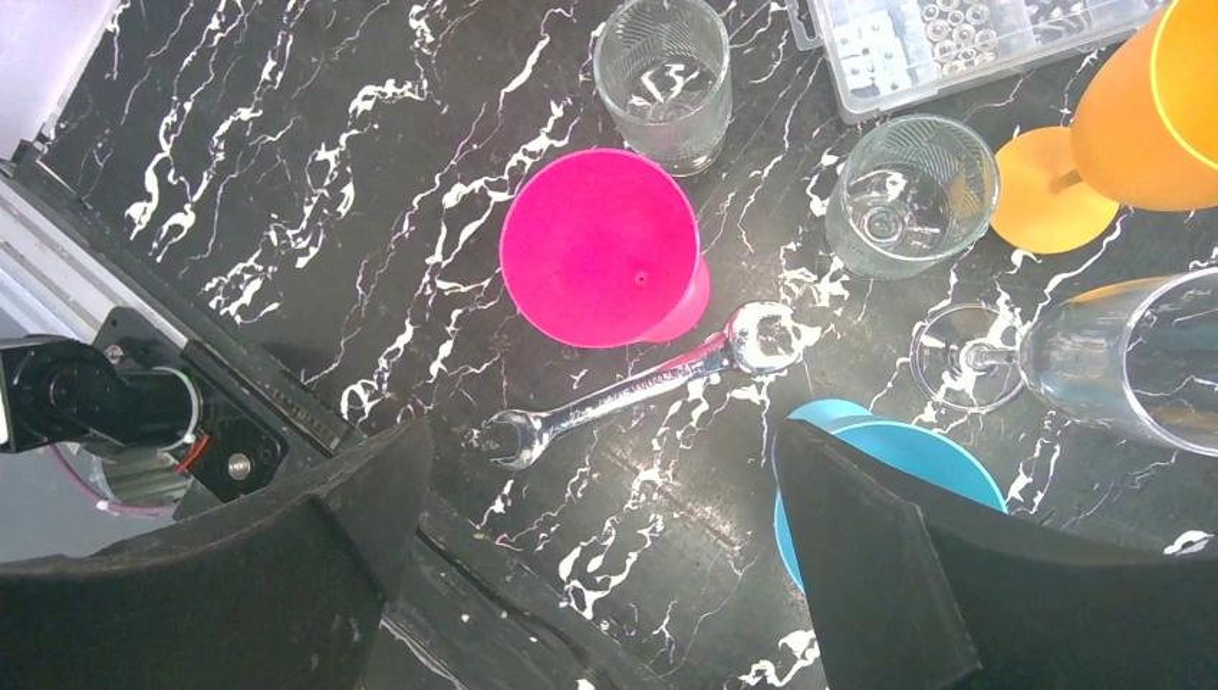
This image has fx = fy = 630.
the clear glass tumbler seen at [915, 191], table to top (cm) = 11.2
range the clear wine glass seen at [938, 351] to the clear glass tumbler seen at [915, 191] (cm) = 9.9
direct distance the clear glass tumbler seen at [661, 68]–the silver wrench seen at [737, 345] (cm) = 17.8
